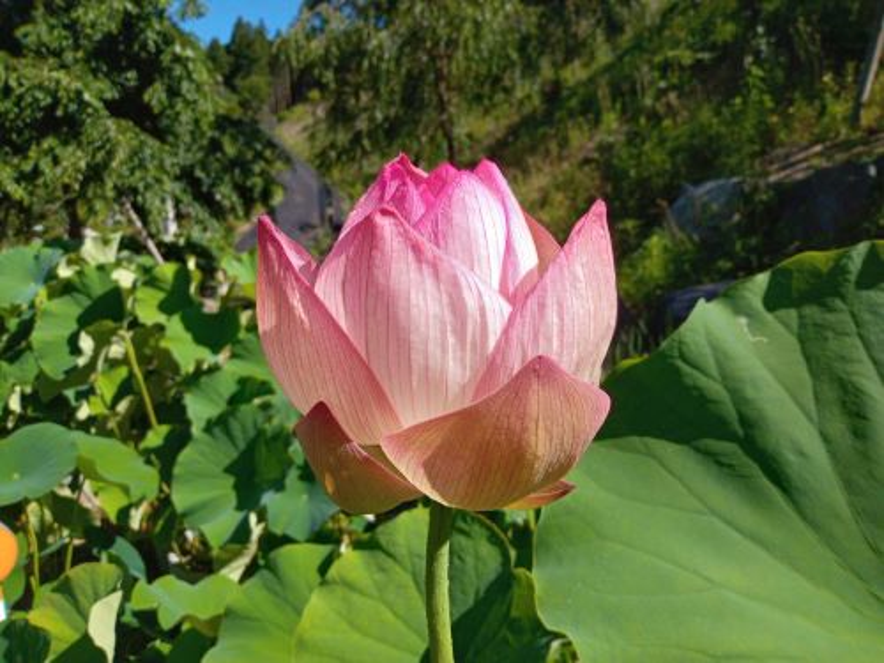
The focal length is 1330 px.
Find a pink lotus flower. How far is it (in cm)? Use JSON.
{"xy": [442, 343], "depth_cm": 50.5}
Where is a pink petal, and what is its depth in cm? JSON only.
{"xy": [502, 441], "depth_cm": 49.3}
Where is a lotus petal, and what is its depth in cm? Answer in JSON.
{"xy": [313, 343], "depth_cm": 50.8}
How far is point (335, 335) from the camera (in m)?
0.505
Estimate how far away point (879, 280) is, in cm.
65.0
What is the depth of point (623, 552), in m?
0.616
